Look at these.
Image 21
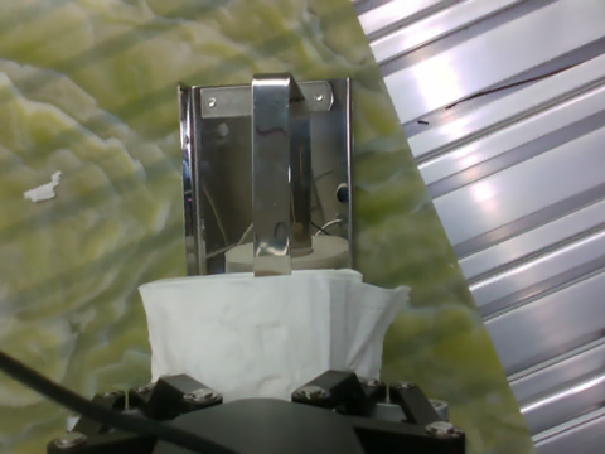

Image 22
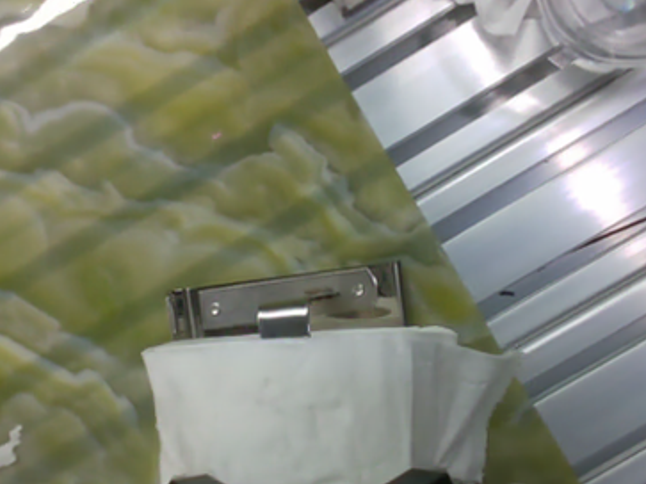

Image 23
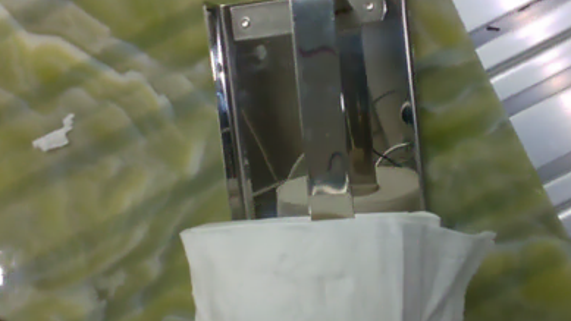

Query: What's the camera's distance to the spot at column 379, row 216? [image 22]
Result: Around 35.8 cm.
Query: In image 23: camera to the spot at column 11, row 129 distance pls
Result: I'd estimate 36.6 cm.
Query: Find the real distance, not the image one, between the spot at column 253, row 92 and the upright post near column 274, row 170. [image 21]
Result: Estimated: 3.8 cm.
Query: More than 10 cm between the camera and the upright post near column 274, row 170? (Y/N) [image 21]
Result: Y.
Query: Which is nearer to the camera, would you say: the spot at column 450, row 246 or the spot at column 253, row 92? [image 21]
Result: The spot at column 253, row 92, it seems.
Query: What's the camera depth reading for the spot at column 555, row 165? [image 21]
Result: Estimated at 35.3 cm.
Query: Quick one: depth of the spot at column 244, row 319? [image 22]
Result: Depth: 35.1 cm.
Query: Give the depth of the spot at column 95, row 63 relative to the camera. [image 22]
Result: The depth is 37.1 cm.
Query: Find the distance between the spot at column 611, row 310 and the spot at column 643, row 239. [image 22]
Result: 3.4 cm or so.
